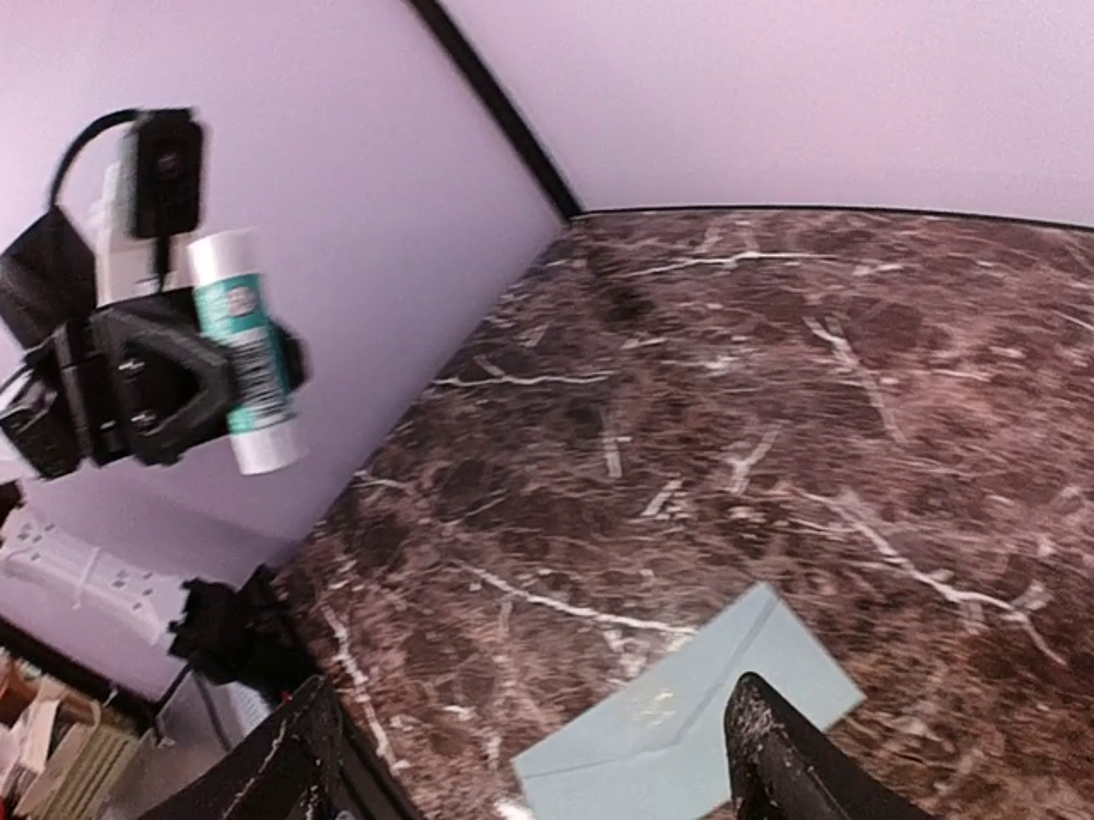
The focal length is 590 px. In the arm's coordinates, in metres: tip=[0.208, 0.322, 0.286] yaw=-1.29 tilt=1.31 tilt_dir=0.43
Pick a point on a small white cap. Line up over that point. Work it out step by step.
Small white cap: pixel (223, 257)
Where the gripper would land: (779, 813)
Offset right in the picture ≈ -0.075 m
Offset up in the picture ≈ 0.126 m
Picture right, in the arm's axes = (cos(yaw), sin(yaw)) = (cos(-1.29), sin(-1.29)) = (0.277, -0.961)
Picture up, in the arm's axes = (-sin(yaw), cos(yaw)) = (0.961, 0.277)
Move = offset right · picture right + offset up · picture up = -0.075 · (0.277, -0.961) + 0.126 · (0.961, 0.277) = (0.100, 0.107) m
Goal = tip + move = (0.208, 0.322) + (0.100, 0.107) = (0.308, 0.429) m
Distance to move = √(0.100² + 0.107²) = 0.146 m
Lined up to begin with (within 0.02 m)? 0.146 ≥ 0.02, so no
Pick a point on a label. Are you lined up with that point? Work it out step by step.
Label: pixel (229, 306)
Where the gripper would land: (779, 813)
Offset right in the picture ≈ -0.081 m
Offset up in the picture ≈ 0.117 m
Picture right, in the arm's axes = (cos(yaw), sin(yaw)) = (cos(-1.29), sin(-1.29)) = (0.277, -0.961)
Picture up, in the arm's axes = (-sin(yaw), cos(yaw)) = (0.961, 0.277)
Move = offset right · picture right + offset up · picture up = -0.081 · (0.277, -0.961) + 0.117 · (0.961, 0.277) = (0.090, 0.110) m
Goal = tip + move = (0.208, 0.322) + (0.090, 0.110) = (0.298, 0.432) m
Distance to move = √(0.090² + 0.110²) = 0.142 m
Lined up (within 0.02 m)? 0.142 ≥ 0.02, so no
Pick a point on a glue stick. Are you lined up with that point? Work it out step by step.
Glue stick: pixel (267, 443)
Where the gripper would land: (779, 813)
Offset right in the picture ≈ -0.090 m
Offset up in the picture ≈ 0.092 m
Picture right, in the arm's axes = (cos(yaw), sin(yaw)) = (cos(-1.29), sin(-1.29)) = (0.277, -0.961)
Picture up, in the arm's axes = (-sin(yaw), cos(yaw)) = (0.961, 0.277)
Move = offset right · picture right + offset up · picture up = -0.090 · (0.277, -0.961) + 0.092 · (0.961, 0.277) = (0.063, 0.112) m
Goal = tip + move = (0.208, 0.322) + (0.063, 0.112) = (0.271, 0.434) m
Distance to move = √(0.063² + 0.112²) = 0.129 m
Lined up (within 0.02 m)? 0.129 ≥ 0.02, so no
